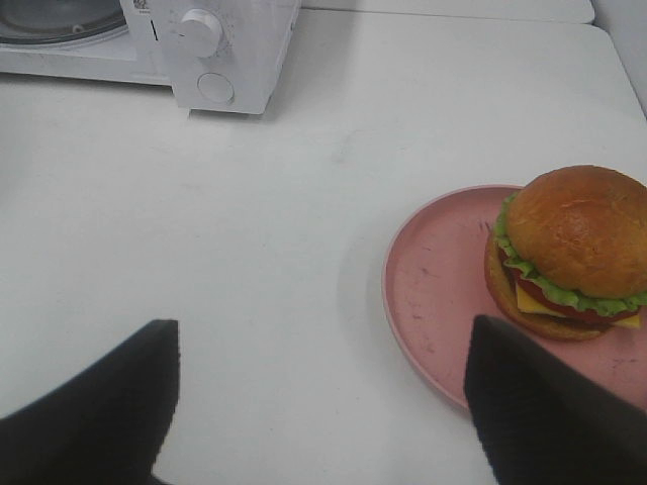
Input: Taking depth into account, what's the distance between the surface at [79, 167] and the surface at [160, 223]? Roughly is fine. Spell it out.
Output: Twelve centimetres.
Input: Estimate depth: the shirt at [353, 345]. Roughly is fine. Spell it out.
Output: Not in this picture.
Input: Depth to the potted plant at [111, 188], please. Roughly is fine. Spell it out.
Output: Not visible.
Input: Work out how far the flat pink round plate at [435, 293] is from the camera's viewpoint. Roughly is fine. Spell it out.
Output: Forty centimetres.
